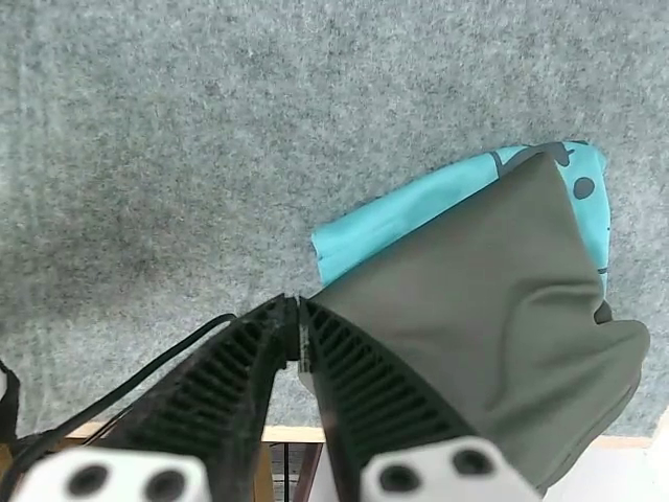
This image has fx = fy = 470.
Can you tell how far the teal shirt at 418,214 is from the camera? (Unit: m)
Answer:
Its depth is about 0.231m.
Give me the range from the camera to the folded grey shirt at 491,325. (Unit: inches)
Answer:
It's roughly 9.8in from the lens.
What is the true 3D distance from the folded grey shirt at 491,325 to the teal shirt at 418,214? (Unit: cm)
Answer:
Close to 7.2cm.
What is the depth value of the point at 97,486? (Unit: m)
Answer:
About 0.072m.
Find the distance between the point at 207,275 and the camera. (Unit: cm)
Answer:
23.2cm, roughly.
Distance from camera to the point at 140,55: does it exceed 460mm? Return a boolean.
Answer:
false
